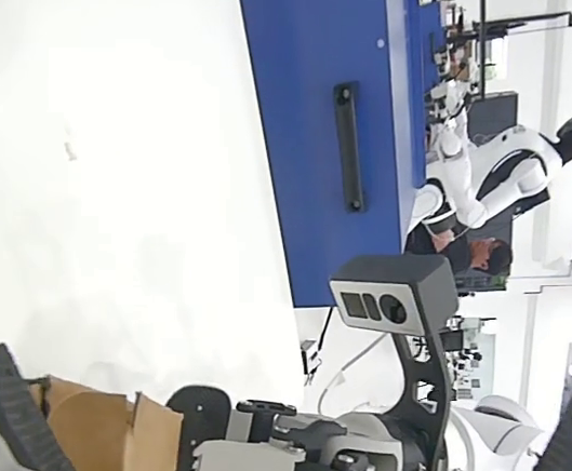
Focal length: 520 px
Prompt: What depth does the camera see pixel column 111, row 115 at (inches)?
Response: The depth is 13.1 in.

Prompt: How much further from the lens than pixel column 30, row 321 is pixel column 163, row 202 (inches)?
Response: Around 5.1 in, I think.

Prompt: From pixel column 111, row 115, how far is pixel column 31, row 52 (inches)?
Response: ~2.4 in

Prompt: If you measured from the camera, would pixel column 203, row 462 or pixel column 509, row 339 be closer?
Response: It's pixel column 203, row 462.

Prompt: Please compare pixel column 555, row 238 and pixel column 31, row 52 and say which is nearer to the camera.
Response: Pixel column 31, row 52 is nearer.

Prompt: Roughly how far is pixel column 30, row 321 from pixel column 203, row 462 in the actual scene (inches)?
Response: roughly 4.4 in

